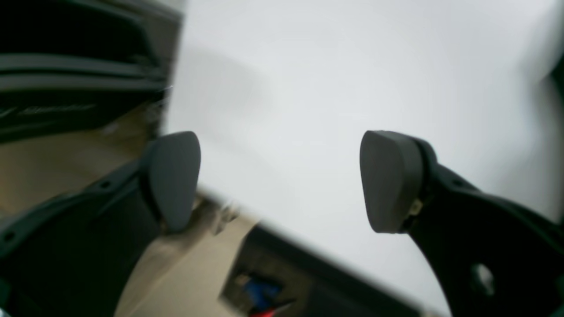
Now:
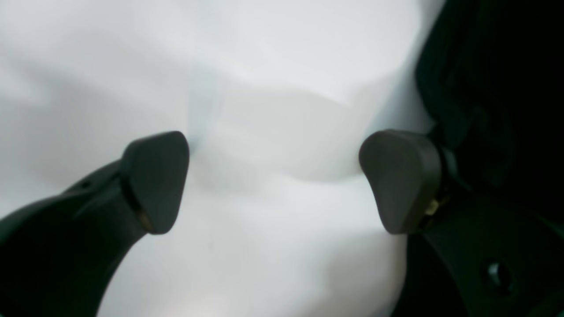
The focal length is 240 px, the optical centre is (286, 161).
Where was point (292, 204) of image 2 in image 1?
[485, 121]
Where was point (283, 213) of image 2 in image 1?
[473, 128]
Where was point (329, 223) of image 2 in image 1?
[516, 144]
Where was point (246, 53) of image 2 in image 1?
out of view
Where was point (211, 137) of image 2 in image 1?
[431, 56]
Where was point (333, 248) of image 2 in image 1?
[514, 168]
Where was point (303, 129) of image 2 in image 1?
[515, 54]
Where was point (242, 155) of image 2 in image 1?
[453, 73]
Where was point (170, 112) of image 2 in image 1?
[404, 35]
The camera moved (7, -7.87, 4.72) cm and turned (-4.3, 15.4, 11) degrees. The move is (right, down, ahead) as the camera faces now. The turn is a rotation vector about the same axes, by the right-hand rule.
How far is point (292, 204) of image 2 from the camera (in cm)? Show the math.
Same point in image 1: (485, 121)
Lens distortion: small
With the camera's turn undone = (485, 121) rotated by (4.3, -15.4, -11) degrees = (386, 83)
Disparity in y = 83 - 204 = -121 px
Pixels from centre = 83 - 161 = -78 px
Depth = (focal length * move down - pixels from centre * move ahead) / disparity = (240 * (-7.87) - (-78) * 4.72) / (-121) = (-1888.8 - (-368.16)) / (-121) = -1520.64 / (-121) = 12.6 cm
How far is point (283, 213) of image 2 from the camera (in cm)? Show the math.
Same point in image 1: (473, 128)
Lens distortion: small
With the camera's turn undone = (473, 128) rotated by (4.3, -15.4, -11) degrees = (378, 90)
Disparity in y = 90 - 213 = -123 px
Pixels from centre = 90 - 161 = -71 px
Depth = (focal length * move down - pixels from centre * move ahead) / disparity = (240 * (-7.87) - (-71) * 4.72) / (-123) = (-1888.8 - (-335.12)) / (-123) = -1553.68 / (-123) = 12.6 cm
